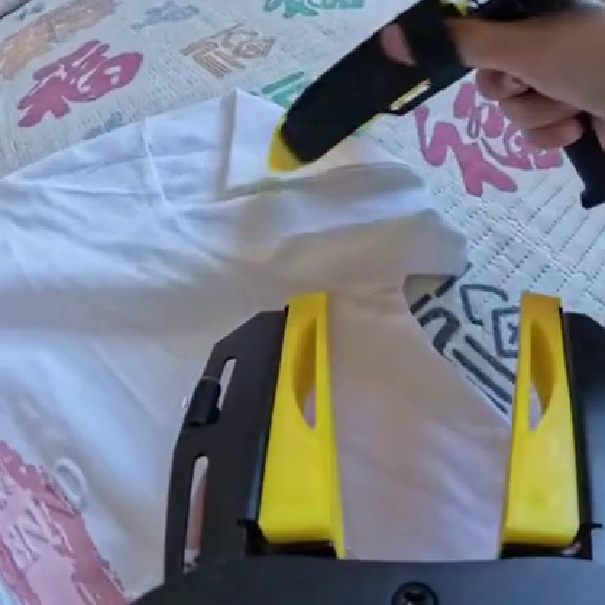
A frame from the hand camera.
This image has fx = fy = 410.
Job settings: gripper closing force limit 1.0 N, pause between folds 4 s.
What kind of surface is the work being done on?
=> A patterned, quilted bed cover
Which is closest to the camera between the surface at 126,562 and the surface at 142,223?
=> the surface at 126,562
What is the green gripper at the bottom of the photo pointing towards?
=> The gripper at the bottom is yellow and black, not green, and it points towards the white garment.
Identify the one closer to the camera: the surface at 152,20 or the surface at 107,504.
=> the surface at 107,504
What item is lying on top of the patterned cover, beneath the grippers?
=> Shirt
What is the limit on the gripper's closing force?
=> 1.0 N
Answer this for the image: the surface at 122,112 closer to the camera than the white shirt near 87,300?
=> no
